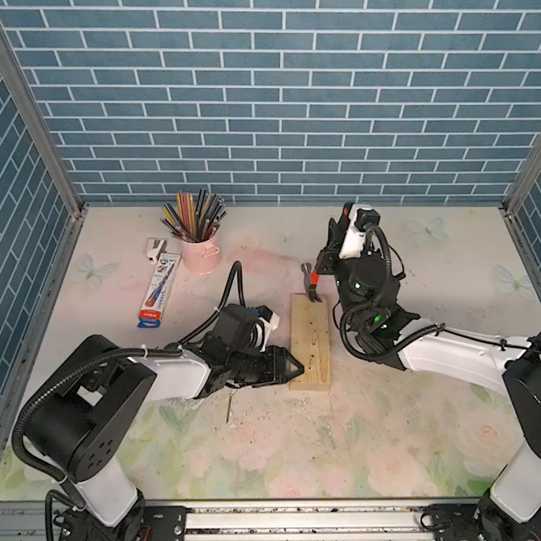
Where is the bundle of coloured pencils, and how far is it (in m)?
(189, 217), 1.044 m
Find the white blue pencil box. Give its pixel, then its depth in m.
(152, 309), 1.009 m
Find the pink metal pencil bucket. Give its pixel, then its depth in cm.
(200, 258), 103.2 cm
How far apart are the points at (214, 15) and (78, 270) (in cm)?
65.3
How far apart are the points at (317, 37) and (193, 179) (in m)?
0.487
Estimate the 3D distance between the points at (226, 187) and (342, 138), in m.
0.335
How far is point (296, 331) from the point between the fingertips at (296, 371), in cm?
8.5
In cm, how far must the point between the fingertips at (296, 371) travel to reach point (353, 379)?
12.2
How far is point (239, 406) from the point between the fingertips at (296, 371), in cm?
12.9
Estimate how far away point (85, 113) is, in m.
1.049
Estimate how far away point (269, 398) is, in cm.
90.3
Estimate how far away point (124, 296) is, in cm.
105.9
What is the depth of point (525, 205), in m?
1.239
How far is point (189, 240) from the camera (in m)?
0.992
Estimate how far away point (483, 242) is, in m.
1.173
